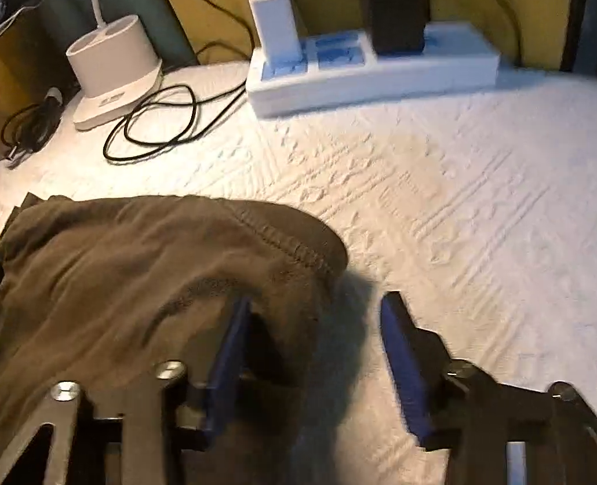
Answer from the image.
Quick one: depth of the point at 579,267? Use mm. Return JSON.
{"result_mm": 135}
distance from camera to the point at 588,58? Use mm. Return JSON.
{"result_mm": 192}
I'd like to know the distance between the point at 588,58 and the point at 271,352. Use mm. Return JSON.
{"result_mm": 314}
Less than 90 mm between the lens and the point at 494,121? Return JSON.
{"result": false}
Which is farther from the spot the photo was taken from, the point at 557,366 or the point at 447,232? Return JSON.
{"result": "point at 447,232"}
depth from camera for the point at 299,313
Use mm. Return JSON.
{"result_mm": 130}
